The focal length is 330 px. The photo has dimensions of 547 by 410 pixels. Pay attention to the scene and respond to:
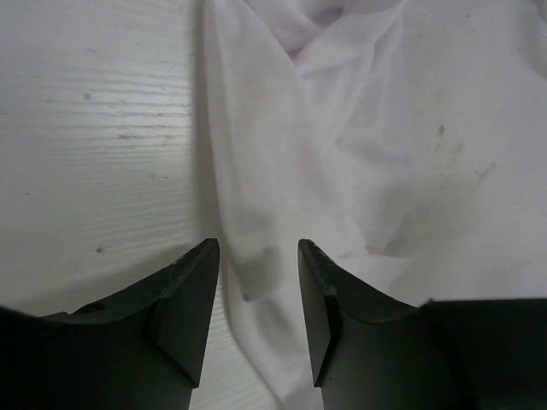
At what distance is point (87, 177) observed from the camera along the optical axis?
0.135m

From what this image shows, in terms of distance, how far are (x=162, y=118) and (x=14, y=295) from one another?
3.60 inches

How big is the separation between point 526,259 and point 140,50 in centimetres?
45.8

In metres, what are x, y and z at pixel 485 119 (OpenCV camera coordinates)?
(0.208, -0.087, 0.315)

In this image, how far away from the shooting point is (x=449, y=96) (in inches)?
11.00

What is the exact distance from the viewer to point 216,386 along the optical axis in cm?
17.3

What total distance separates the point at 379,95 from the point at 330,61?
56 mm

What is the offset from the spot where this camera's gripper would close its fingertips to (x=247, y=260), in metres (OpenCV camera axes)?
(-0.005, 0.009, 0.021)

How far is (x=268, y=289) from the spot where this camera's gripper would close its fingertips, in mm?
38

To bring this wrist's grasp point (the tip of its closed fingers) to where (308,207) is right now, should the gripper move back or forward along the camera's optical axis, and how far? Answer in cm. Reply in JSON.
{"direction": "forward", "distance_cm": 4.0}

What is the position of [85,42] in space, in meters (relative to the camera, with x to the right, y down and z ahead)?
(-0.072, -0.067, 0.132)

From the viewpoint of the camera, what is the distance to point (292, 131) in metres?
0.178

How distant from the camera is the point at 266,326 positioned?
184 mm

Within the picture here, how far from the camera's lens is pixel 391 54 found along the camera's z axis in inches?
9.23

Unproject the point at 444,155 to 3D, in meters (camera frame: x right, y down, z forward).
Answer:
(0.149, -0.045, 0.279)

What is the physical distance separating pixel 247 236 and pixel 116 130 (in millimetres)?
77

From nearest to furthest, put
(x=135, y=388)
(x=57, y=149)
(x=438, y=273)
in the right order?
(x=135, y=388)
(x=57, y=149)
(x=438, y=273)

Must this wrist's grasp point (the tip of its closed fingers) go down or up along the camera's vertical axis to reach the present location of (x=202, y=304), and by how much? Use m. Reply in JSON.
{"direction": "down", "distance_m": 0.019}

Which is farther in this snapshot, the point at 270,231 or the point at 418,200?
the point at 418,200

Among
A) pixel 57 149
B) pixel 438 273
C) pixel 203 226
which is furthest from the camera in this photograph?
pixel 438 273

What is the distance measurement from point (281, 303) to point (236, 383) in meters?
0.049

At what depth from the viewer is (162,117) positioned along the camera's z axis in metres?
0.150

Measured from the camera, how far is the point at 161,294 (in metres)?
0.085

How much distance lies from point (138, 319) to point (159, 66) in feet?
0.395

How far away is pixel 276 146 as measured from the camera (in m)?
0.174

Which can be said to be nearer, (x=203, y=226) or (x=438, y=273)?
(x=203, y=226)
